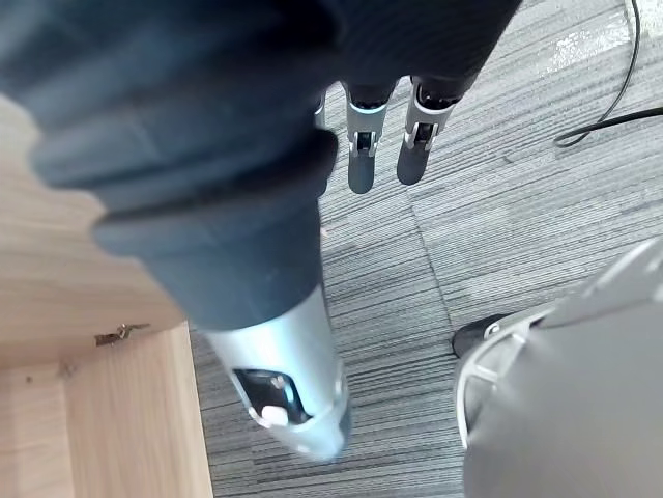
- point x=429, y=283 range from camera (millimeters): 578
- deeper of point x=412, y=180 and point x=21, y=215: point x=21, y=215
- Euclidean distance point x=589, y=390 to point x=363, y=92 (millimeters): 173
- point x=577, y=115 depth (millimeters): 520
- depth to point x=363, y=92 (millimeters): 124
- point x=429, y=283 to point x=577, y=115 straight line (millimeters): 371
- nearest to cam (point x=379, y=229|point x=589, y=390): point x=589, y=390
